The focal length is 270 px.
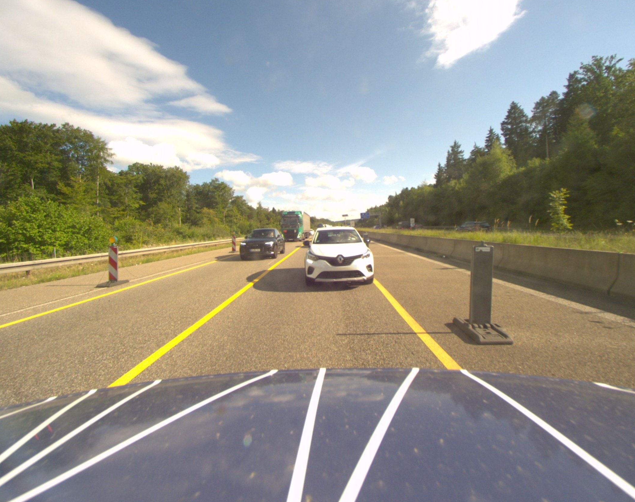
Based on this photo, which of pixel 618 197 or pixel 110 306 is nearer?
pixel 110 306

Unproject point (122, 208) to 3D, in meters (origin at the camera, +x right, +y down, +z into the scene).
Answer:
(-45.28, -10.15, 64.41)

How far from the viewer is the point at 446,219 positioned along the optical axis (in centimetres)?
6294

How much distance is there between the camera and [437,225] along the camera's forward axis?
6984cm

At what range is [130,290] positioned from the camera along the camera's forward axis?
27.7 ft

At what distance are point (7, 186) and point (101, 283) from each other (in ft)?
196

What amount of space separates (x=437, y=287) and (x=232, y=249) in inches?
788

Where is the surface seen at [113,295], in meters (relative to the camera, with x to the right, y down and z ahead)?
(-5.73, 1.22, 8.00)

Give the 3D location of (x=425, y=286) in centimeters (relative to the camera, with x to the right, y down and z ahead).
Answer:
(290, 91, 736)

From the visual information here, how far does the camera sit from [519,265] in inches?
317

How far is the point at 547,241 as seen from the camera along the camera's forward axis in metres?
7.95

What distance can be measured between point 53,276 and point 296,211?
992 inches

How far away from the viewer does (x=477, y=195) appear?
46671 mm

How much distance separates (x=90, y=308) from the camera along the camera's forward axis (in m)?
6.61

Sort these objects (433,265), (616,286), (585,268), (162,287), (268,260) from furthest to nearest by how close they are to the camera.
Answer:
(268,260), (433,265), (162,287), (585,268), (616,286)

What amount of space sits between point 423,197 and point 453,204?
20386mm

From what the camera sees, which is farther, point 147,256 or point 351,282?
point 147,256

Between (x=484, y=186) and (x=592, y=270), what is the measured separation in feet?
154

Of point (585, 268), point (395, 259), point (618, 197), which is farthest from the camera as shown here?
point (618, 197)

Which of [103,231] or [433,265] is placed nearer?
[433,265]

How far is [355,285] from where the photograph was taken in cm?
776

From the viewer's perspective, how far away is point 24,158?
4836cm

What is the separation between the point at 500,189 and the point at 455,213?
516 inches
